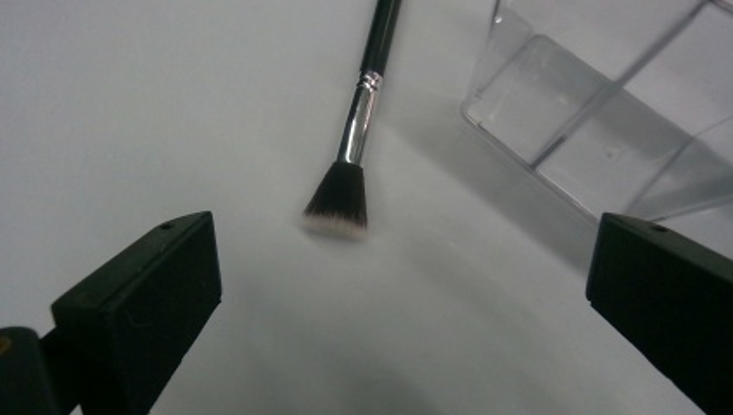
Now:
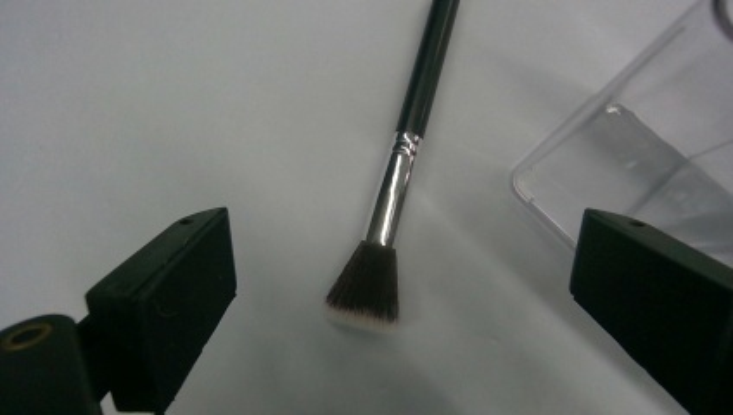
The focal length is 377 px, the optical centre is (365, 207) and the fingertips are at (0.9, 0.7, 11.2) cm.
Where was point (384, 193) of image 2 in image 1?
[350, 121]
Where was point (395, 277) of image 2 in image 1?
[362, 190]
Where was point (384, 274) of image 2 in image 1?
[353, 185]
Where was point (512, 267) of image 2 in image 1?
[466, 180]
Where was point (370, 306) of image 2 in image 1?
[340, 210]
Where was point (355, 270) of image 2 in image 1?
[327, 184]
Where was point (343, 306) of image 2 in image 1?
[316, 212]
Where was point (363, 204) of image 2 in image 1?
[334, 137]
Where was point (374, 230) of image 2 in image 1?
[343, 152]
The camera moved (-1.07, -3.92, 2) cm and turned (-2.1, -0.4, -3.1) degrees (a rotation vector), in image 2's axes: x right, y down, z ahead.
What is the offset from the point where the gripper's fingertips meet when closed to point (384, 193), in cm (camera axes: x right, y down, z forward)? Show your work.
Match in image 1: (350, 121)
Lens distortion: small
Without the rotation = (350, 121) rotated by (2.1, 0.4, 3.1) degrees = (358, 106)
Parallax in y = 106 - 193 = -87 px
Pixels from centre = 106 - 207 = -101 px
Depth = (focal length * move down - pixels from centre * move ahead) / parallax = (377 * (-3.92) - (-101) * 2) / (-87) = (-1477.84 - (-202)) / (-87) = -1275.84 / (-87) = 14.7 cm
Right of the camera = (x - centre x) * depth / focal length = (384 - 365) * 14.7 / 377 = 0.7 cm
Down from the camera = (y - centre y) * depth / focal length = (193 - 207) * 14.7 / 377 = -0.5 cm
Offset = (right, down, depth) - fingertips = (0.7, -0.5, 14.7) - (0.9, 0.7, 11.2) = (-0.2, -1.2, 3.5) cm
Between the fingers? no
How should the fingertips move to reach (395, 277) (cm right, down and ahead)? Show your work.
Match in image 1: (362, 190)
Lens distortion: small
Without the rotation = (362, 190) rotated by (2.1, 0.4, 3.1) degrees = (366, 176)
Parallax in y = 176 - 277 = -101 px
Pixels from centre = 176 - 207 = -31 px
Depth = (focal length * move down - pixels from centre * move ahead) / parallax = (377 * (-3.92) - (-31) * 2) / (-101) = (-1477.84 - (-62)) / (-101) = -1415.84 / (-101) = 14.0 cm
Right of the camera = (x - centre x) * depth / focal length = (395 - 365) * 14.0 / 377 = 1.1 cm
Down from the camera = (y - centre y) * depth / focal length = (277 - 207) * 14.0 / 377 = 2.6 cm
Offset = (right, down, depth) - fingertips = (1.1, 2.6, 14.0) - (0.9, 0.7, 11.2) = (0.2, 1.9, 2.8) cm
Between the fingers? no
